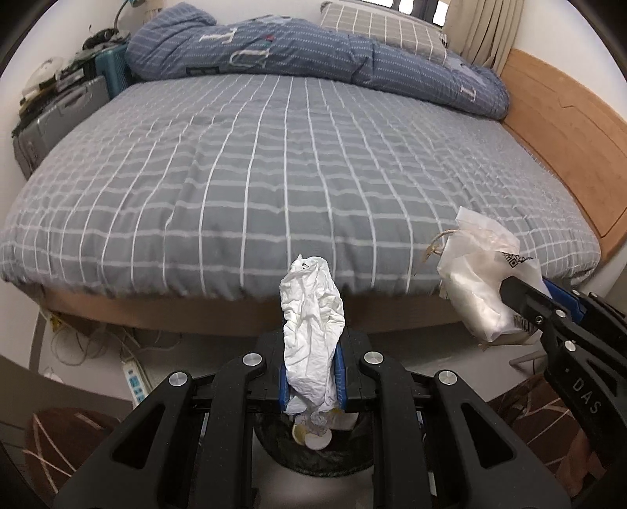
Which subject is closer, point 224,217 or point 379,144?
point 224,217

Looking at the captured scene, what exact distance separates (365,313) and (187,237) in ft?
0.918

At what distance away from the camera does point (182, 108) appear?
0.446 meters

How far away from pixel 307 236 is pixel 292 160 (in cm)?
14.8

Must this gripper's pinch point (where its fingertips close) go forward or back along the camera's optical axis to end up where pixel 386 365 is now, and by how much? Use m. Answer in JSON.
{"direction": "back", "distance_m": 0.057}

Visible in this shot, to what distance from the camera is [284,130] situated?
15.19 inches

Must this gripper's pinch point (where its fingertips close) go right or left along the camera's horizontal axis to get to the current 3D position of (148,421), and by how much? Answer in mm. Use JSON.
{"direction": "left", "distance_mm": 46}

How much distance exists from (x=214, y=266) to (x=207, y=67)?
36.44 inches

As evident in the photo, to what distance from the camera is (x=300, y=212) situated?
262 millimetres

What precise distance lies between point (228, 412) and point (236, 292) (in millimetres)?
205

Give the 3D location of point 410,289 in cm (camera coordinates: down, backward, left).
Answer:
(3.9, -27.5, -12.2)

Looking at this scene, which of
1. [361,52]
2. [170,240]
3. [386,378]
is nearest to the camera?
[386,378]

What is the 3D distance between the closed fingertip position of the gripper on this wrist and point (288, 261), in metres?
0.120

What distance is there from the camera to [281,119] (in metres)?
0.417

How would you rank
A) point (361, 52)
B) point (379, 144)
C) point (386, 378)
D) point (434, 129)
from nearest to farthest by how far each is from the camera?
point (386, 378) → point (379, 144) → point (434, 129) → point (361, 52)

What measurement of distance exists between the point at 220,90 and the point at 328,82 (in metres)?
0.403

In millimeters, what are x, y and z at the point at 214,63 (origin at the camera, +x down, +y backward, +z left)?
(-755, -655, 375)

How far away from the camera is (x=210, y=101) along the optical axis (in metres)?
0.482

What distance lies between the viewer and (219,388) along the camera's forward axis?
0.062 meters

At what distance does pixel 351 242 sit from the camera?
0.844 ft

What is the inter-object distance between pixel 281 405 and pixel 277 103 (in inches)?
23.47

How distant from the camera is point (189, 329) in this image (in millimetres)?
398

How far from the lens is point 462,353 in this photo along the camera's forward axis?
0.694 meters

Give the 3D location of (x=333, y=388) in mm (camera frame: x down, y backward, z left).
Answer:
(50, -82, -9)

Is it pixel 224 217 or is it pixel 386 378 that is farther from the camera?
pixel 224 217

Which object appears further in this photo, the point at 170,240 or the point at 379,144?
the point at 379,144

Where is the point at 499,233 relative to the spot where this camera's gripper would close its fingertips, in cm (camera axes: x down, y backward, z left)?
(-5.2, -0.4, -13.7)
